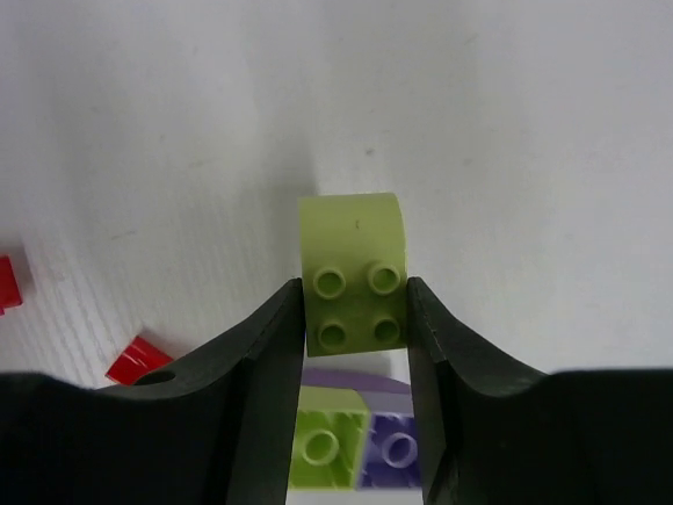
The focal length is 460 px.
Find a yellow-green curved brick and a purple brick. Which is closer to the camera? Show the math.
Yellow-green curved brick: at (354, 258), depth ≈ 13.5 cm
Purple brick: at (390, 453), depth ≈ 17.6 cm
Comparison: 13.5 < 17.6
Answer: yellow-green curved brick
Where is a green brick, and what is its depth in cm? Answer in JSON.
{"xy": [333, 417], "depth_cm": 16.8}
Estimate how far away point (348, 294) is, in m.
0.134
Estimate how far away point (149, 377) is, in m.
0.075
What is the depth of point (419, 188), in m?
0.213
